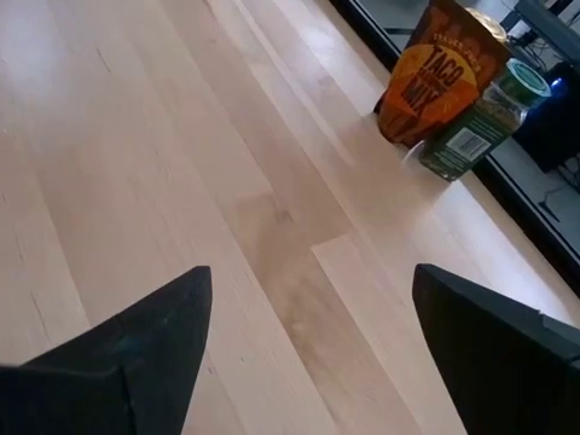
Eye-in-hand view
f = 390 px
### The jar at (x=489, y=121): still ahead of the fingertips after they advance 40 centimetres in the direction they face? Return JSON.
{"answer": false}

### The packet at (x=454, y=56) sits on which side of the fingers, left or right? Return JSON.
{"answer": "right"}

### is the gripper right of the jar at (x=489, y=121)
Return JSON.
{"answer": false}

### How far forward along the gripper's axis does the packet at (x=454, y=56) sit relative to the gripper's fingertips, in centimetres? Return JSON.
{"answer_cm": 24.8}

